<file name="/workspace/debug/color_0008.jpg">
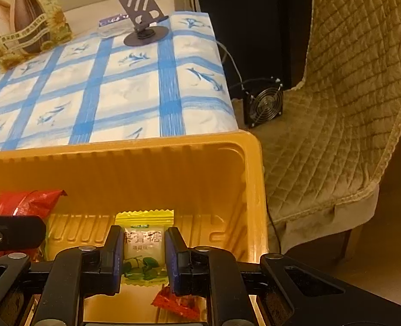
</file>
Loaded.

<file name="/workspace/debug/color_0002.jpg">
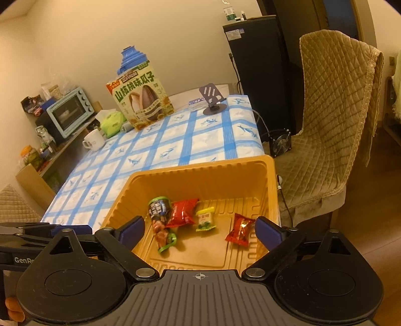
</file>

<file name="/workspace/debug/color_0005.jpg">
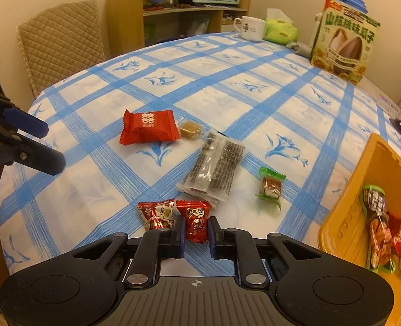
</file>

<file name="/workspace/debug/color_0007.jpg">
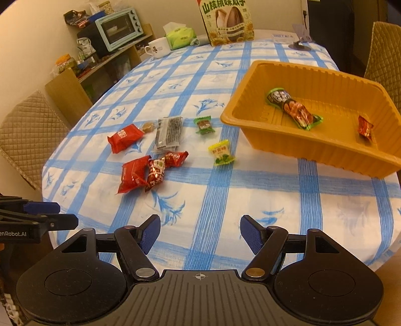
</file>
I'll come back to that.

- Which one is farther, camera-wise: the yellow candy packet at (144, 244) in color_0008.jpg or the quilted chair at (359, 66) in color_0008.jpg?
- The quilted chair
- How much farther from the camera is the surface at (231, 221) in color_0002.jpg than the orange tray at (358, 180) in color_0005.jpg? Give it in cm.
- 15.3 cm
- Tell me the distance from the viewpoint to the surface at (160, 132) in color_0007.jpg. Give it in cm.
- 30.1 cm
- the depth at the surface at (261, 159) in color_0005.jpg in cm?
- 23.1 cm
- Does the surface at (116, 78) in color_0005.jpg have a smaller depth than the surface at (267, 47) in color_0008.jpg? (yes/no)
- Yes
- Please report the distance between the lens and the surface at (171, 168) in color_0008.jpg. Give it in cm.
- 25.0 cm
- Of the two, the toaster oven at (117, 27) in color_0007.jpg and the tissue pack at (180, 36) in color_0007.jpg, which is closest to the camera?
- The tissue pack
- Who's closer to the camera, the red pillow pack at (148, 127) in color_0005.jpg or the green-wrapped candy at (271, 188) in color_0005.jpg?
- The green-wrapped candy
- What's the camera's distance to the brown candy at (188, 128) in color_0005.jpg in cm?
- 24.2 cm
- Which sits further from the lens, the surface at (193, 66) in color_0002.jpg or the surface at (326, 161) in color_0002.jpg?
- The surface at (193, 66) in color_0002.jpg
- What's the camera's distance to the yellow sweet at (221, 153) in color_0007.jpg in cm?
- 25.6 cm
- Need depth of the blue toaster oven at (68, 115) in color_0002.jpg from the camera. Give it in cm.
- 122.8 cm
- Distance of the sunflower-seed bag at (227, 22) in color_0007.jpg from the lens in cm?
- 55.3 cm
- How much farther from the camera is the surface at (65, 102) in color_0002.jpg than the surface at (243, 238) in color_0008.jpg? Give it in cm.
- 98.8 cm
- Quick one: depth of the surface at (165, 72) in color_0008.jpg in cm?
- 45.2 cm
